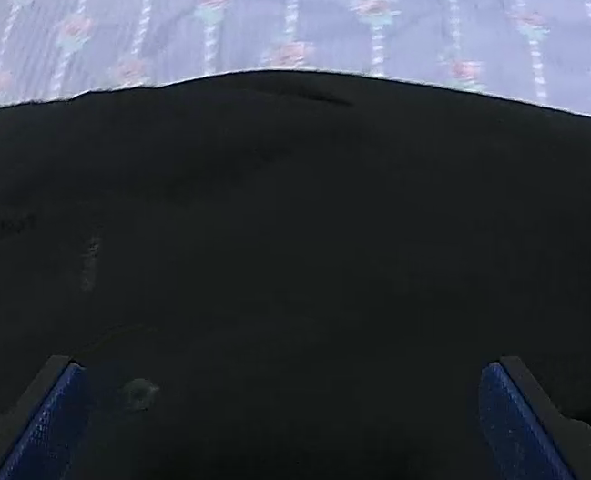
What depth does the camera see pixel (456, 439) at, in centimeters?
21.1
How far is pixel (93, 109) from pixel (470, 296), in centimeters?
20.3
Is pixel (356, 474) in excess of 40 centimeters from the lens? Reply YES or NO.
NO
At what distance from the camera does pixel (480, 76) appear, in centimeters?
29.8
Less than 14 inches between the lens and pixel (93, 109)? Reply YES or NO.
YES
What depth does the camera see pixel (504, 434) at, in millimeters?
100
